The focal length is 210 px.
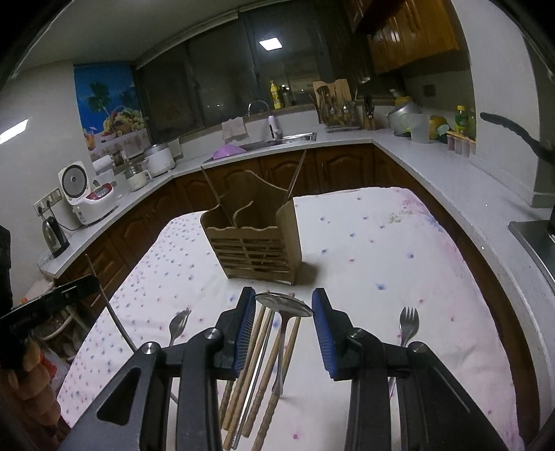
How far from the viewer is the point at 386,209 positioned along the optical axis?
0.48 m

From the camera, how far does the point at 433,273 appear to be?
0.29 m

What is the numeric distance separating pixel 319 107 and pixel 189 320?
5.137 ft

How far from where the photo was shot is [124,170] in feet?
4.76

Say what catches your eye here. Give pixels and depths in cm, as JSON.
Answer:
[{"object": "metal spoon", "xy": [284, 305], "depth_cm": 13.1}, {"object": "holder", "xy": [255, 243], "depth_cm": 33.3}]

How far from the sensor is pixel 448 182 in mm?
450

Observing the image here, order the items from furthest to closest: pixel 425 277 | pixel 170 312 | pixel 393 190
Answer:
1. pixel 393 190
2. pixel 170 312
3. pixel 425 277

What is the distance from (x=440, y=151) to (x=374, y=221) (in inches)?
25.47

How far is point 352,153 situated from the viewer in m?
1.16

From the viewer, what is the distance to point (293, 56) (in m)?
1.37

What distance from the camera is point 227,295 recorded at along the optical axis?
1.201 feet

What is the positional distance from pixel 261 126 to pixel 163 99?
125.0 centimetres

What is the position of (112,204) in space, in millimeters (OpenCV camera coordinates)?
(-1063, -209, 1024)

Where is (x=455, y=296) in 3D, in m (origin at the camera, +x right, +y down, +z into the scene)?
(0.273, 0.091, 0.245)

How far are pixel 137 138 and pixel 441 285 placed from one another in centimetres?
258.6

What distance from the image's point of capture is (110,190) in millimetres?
983

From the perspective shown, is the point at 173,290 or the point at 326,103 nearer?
the point at 173,290

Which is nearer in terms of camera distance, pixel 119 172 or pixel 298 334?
pixel 298 334
